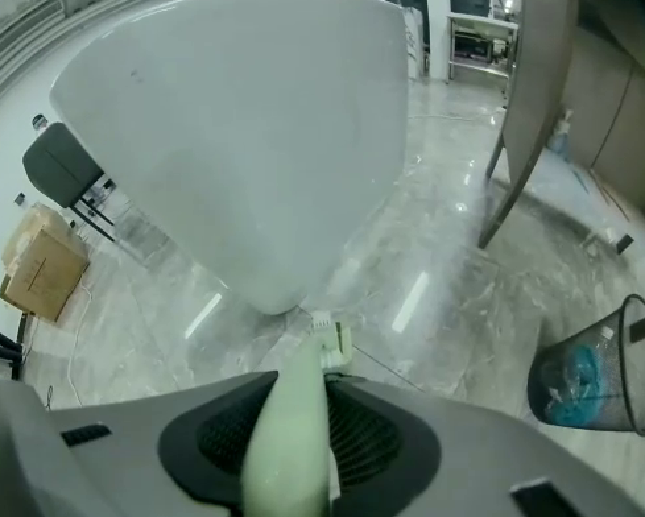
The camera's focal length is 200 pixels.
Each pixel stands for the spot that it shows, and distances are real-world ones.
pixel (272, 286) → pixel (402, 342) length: 0.33 metres
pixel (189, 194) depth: 0.20 metres
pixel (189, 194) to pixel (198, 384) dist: 0.52 metres
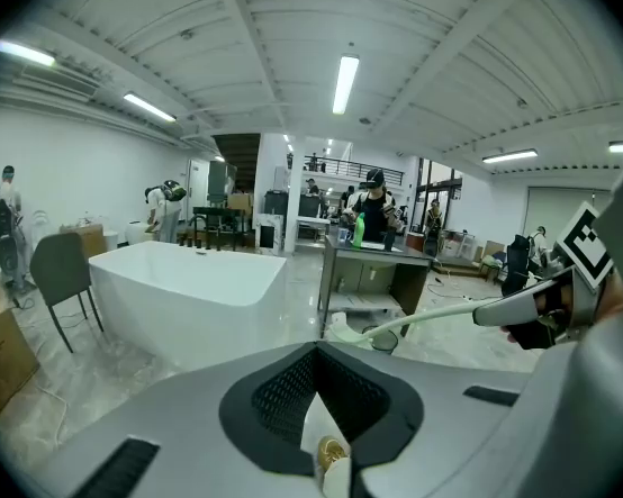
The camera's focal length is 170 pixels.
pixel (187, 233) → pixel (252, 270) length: 4.03 metres
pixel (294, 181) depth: 3.53 metres
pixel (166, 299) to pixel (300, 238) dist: 3.41 metres
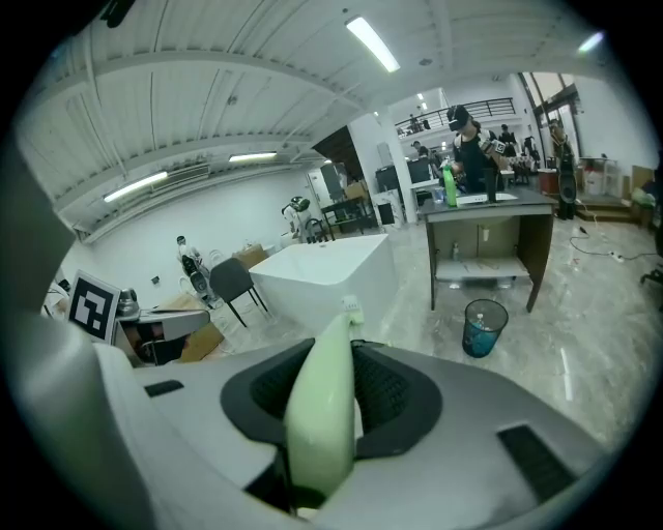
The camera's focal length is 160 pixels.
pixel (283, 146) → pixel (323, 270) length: 3.69 metres
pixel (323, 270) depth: 1.04 metres
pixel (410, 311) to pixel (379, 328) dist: 0.30 metres
